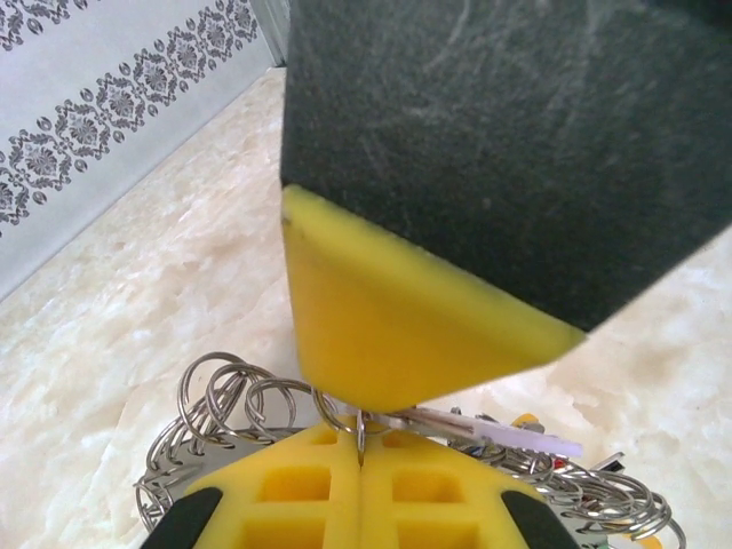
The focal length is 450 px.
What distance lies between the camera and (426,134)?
0.043m

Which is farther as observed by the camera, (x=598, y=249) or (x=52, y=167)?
(x=52, y=167)

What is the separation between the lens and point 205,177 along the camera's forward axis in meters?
0.506

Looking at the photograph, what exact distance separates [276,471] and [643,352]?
0.751ft

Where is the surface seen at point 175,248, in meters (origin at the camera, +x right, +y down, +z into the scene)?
(-0.174, -0.028, 0.428)

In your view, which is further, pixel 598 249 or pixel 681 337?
pixel 681 337

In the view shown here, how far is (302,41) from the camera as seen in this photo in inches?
1.67

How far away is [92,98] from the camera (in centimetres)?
52.7

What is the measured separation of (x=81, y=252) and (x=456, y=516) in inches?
20.59

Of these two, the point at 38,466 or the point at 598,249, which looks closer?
the point at 598,249

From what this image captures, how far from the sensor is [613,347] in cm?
24.0

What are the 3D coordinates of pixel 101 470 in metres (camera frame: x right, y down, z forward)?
(-0.164, 0.123, 0.284)

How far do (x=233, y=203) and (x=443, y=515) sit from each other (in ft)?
1.407

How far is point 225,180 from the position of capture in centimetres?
48.8

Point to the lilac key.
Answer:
[532, 439]

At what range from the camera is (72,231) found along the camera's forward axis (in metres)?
0.522

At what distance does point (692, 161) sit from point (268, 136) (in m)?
0.532

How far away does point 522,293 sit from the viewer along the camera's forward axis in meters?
0.046
